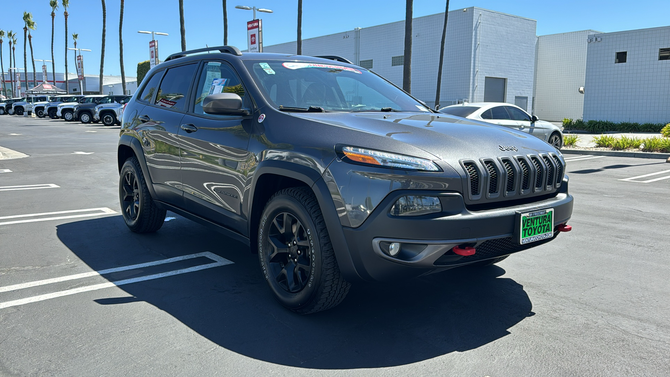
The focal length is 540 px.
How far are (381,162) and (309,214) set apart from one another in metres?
0.58

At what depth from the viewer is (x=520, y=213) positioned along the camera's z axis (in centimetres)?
320

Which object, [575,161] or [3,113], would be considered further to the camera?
[3,113]

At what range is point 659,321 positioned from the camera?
347 cm

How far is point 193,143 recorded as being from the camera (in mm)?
4484

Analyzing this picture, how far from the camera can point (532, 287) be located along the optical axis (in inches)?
163

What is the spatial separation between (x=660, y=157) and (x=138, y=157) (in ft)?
47.4

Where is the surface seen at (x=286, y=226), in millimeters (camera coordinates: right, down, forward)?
(-319, 250, 3545)

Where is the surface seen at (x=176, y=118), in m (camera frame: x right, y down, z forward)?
(-1.42, -0.62, 4.82)

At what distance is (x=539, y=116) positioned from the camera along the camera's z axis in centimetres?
4112

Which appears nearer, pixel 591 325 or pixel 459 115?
pixel 591 325

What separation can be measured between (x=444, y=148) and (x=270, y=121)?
126 cm

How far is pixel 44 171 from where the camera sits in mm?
11539

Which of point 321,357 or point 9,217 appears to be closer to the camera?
point 321,357

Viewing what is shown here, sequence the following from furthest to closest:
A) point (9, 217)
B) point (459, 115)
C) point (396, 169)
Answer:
point (459, 115) → point (9, 217) → point (396, 169)

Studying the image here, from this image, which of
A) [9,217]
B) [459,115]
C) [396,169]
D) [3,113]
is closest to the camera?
[396,169]

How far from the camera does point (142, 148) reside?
17.7 ft

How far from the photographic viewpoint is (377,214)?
116 inches

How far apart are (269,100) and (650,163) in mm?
13013

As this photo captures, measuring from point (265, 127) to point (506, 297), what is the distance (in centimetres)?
212

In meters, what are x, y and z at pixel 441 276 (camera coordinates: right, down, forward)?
(0.86, 0.72, 4.38)

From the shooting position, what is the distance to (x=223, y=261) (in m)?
4.82

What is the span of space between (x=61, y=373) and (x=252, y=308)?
49.4 inches
